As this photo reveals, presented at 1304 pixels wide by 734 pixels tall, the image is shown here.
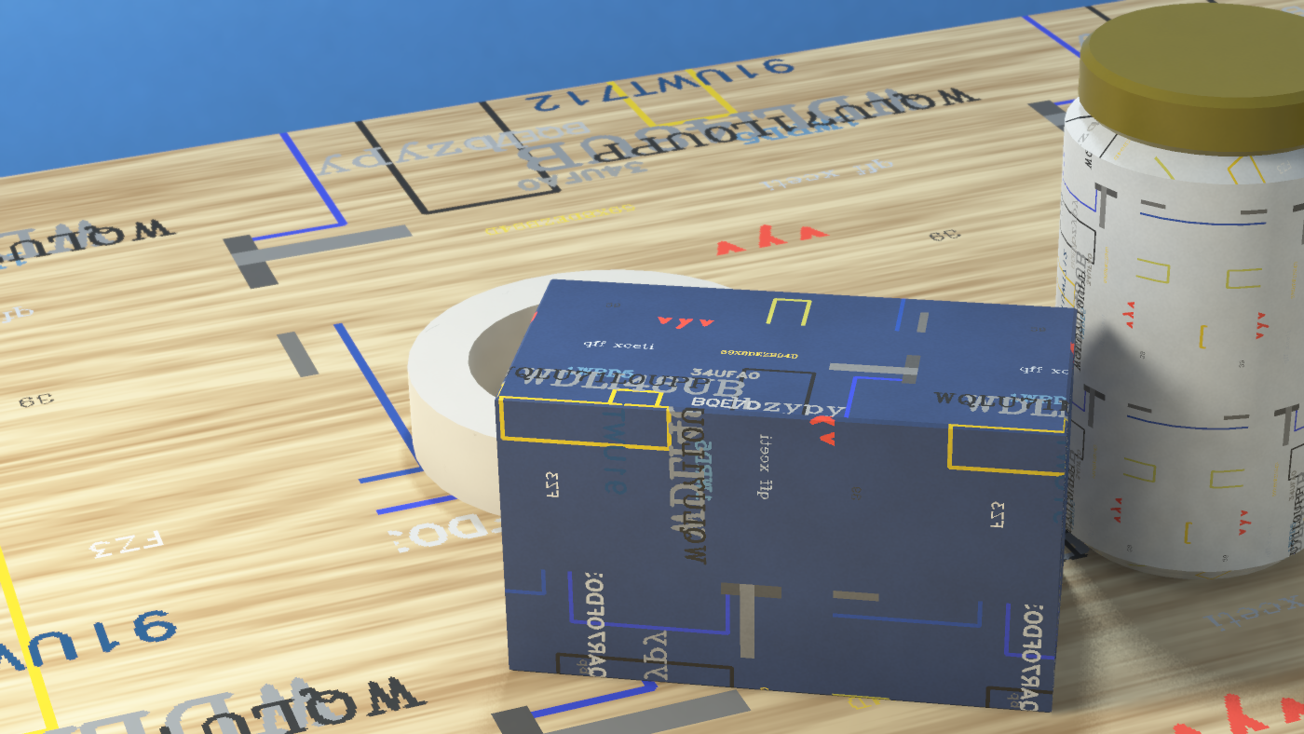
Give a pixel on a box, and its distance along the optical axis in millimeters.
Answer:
[788,492], 652 millimeters

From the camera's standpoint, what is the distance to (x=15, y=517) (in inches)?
29.97

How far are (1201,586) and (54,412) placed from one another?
1.084 feet

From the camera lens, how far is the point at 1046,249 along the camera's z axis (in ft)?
2.945

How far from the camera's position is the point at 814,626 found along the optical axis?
66.8 cm

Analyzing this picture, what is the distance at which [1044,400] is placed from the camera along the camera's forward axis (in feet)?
2.121

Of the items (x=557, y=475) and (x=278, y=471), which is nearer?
(x=557, y=475)

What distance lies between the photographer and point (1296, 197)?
0.667 meters

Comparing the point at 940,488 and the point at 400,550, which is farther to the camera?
the point at 400,550

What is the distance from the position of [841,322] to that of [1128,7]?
1.466 feet

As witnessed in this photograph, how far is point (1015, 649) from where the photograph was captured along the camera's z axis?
26.05 inches

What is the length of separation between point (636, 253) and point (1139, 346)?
24.7 centimetres

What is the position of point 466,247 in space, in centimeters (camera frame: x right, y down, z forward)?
(-6.0, -3.9, 90.8)

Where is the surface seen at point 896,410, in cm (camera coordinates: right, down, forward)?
(5.6, 1.0, 64.4)

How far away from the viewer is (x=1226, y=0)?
109.4cm

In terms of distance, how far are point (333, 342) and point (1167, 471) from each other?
272 mm

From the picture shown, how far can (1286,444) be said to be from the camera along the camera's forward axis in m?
0.700
